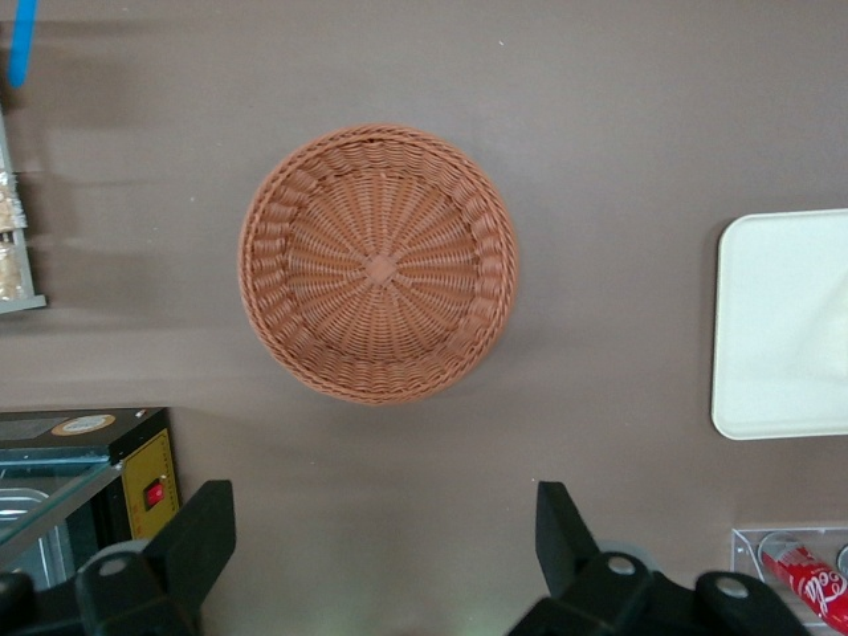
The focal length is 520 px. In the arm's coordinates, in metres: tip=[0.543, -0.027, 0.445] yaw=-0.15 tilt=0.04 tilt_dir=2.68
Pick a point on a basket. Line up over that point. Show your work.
Basket: pixel (378, 265)
Spot straight below the gripper: (427, 313)
Error right in the picture: about -0.055 m
Error up in the picture: about 0.054 m
Picture right, in the arm's axes = (cos(yaw), sin(yaw)) = (cos(-0.15), sin(-0.15)) = (0.989, -0.149)
Picture up, in the arm's axes = (-sin(yaw), cos(yaw)) = (0.149, 0.989)
Move = error right * picture right + error up * picture up = -0.055 * (0.989, -0.149) + 0.054 * (0.149, 0.989) = (-0.046, 0.062) m
Goal = tip + move = (0.543, -0.027) + (-0.046, 0.062) = (0.497, 0.035) m
Distance to move = sqrt((-0.046)^2 + 0.062^2) = 0.077 m
Lined up before moving (within 0.02 m)? 0.077 >= 0.02, so no
